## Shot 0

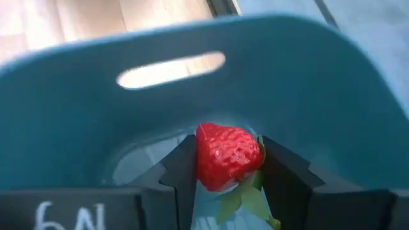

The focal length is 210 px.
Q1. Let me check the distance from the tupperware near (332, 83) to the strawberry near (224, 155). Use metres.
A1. 0.083

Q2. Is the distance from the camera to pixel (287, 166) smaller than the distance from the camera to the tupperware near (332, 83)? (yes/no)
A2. yes

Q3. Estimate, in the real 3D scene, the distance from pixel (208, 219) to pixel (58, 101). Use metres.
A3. 0.139

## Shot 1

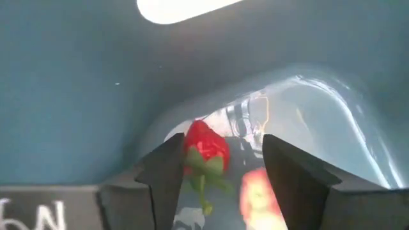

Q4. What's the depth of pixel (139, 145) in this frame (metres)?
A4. 0.119

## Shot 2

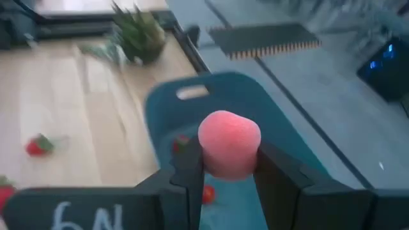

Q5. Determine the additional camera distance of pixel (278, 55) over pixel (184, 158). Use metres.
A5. 2.225

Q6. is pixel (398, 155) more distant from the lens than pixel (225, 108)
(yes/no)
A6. yes

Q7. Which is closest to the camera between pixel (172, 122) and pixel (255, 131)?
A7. pixel (255, 131)

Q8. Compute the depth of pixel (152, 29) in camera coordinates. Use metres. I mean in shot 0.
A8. 0.088

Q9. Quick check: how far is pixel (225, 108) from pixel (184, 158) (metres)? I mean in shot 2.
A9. 0.309

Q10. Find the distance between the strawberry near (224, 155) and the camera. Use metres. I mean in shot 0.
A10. 0.087

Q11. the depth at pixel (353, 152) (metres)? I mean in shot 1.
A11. 0.132

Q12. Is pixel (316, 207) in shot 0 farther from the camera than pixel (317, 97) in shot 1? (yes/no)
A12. no

